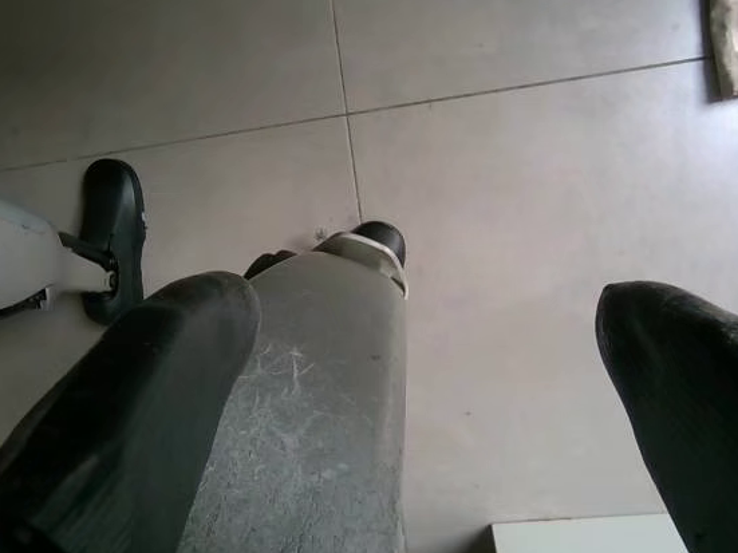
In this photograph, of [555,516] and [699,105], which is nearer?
[699,105]

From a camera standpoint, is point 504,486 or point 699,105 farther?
point 504,486

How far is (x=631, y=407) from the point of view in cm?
9.4

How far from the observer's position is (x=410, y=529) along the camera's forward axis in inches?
26.77

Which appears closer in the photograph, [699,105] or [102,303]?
[699,105]

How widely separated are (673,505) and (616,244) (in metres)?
0.57

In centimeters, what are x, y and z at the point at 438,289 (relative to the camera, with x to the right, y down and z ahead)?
(8.0, 1.5, 62.3)

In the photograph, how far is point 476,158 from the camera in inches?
23.34

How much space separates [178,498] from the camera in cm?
7.4

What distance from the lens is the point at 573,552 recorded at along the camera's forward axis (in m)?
0.60

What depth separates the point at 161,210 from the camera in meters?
0.64

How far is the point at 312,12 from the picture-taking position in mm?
570

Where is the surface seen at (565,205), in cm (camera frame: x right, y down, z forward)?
(21.6, -7.8, 59.3)

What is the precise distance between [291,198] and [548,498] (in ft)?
1.53

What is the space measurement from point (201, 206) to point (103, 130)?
0.474ft

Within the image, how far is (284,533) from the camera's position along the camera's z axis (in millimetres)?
92

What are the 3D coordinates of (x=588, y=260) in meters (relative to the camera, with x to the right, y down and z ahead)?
(0.244, -0.018, 0.601)

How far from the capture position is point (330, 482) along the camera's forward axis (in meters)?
0.10

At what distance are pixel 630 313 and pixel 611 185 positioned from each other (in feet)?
1.81

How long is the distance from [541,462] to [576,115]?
1.309ft

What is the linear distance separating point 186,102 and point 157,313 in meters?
0.60
